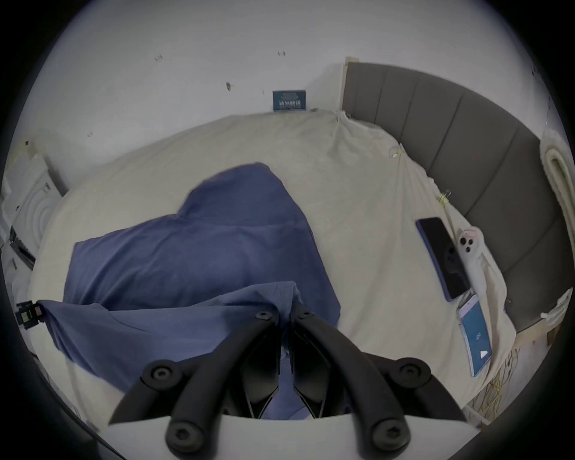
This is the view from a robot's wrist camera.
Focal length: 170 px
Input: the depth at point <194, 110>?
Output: around 66.1 centimeters
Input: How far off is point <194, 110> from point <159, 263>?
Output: around 85.7 centimeters
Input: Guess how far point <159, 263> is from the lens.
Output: around 22.6 centimeters
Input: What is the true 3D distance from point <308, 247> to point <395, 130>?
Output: around 50.7 centimeters
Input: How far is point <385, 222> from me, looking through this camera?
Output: around 26.6 centimeters
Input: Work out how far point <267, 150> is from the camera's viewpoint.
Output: around 42.3 centimeters
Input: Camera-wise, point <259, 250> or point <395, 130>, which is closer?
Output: point <259, 250>
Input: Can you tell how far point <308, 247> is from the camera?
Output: around 24.1 centimeters
